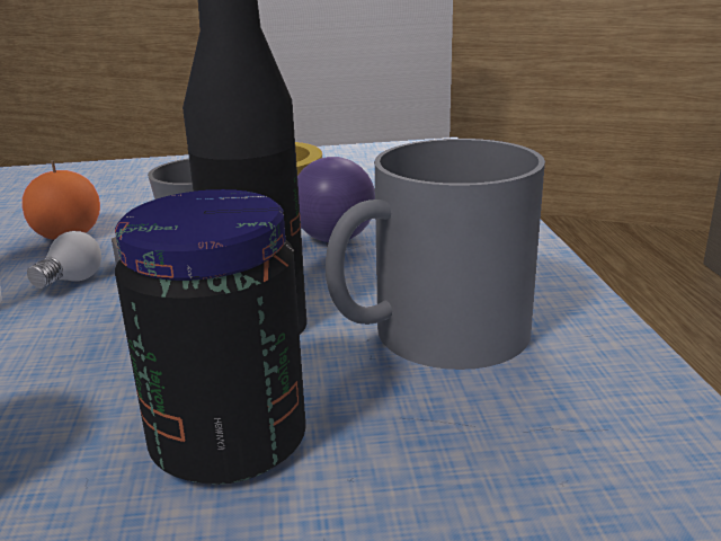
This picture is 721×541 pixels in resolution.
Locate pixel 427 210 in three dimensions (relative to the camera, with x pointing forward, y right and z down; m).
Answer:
(0.365, 0.034, -0.030)

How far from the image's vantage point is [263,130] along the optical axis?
374 mm

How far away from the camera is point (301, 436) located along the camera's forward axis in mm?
334

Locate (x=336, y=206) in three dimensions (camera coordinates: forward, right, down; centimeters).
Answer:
(53.1, -1.8, -4.7)

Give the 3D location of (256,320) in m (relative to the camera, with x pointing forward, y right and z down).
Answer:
(0.286, -0.042, 0.020)

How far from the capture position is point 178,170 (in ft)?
1.68

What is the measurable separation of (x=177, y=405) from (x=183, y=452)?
0.02 meters

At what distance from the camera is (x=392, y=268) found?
15.52 inches

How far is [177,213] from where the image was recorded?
300mm

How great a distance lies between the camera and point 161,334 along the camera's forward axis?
0.28 metres

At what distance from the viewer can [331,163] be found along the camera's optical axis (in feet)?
1.77

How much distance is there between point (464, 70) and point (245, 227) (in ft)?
8.22

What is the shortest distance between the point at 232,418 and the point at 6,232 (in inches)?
16.35

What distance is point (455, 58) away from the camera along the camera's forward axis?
8.667 ft

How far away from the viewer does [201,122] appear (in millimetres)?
372
